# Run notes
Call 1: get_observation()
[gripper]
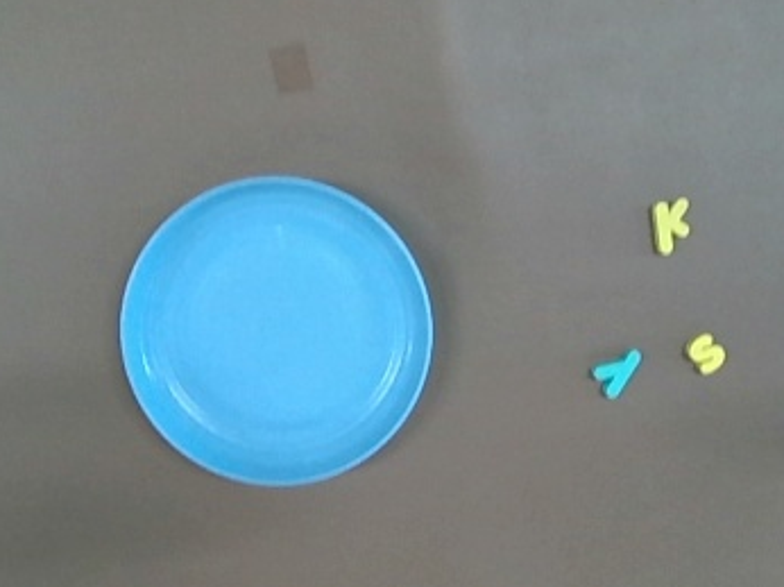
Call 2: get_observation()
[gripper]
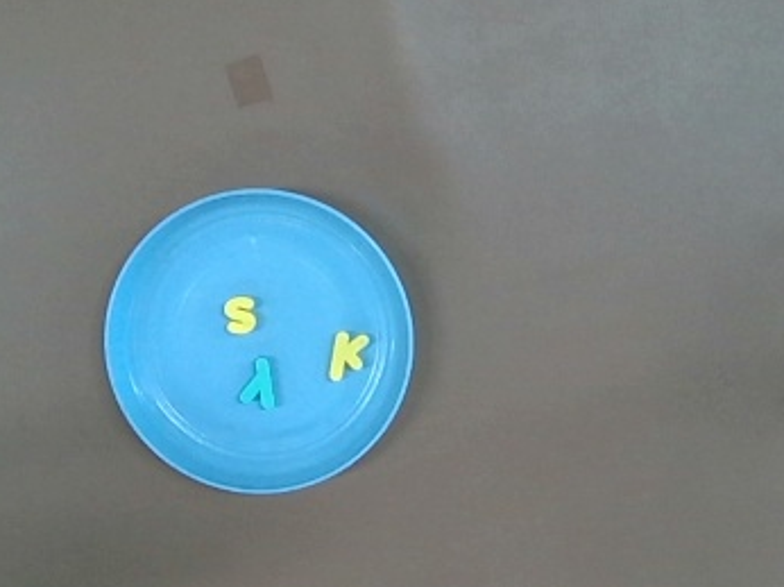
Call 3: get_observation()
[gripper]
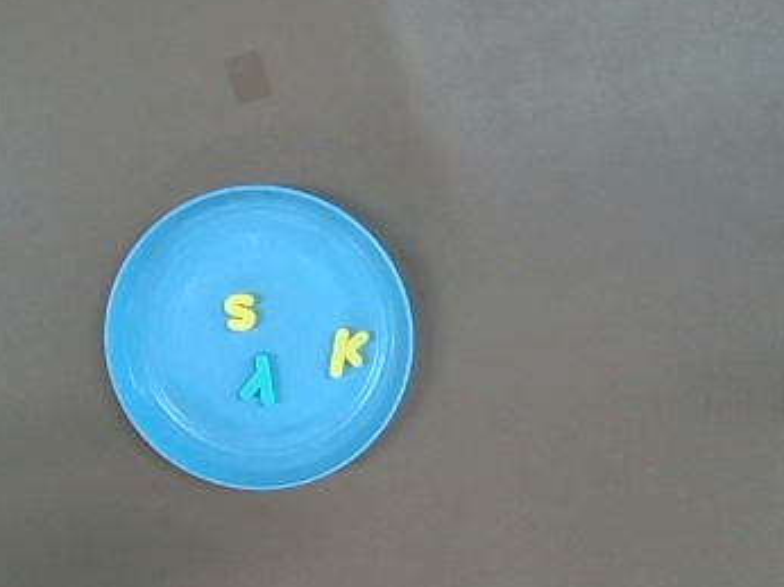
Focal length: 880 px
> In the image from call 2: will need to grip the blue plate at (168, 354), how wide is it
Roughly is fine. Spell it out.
eight inches
